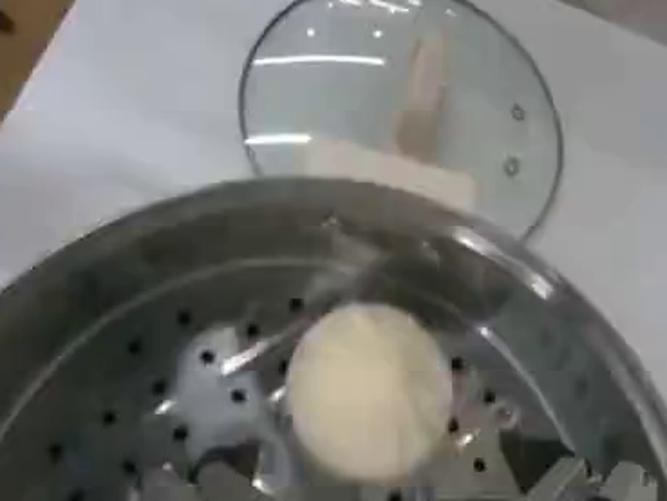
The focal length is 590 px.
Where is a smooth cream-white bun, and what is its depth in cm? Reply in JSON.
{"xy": [369, 380], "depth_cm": 23.8}
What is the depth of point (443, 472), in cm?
27.8
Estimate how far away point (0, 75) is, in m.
1.196
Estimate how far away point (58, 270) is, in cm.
19.9
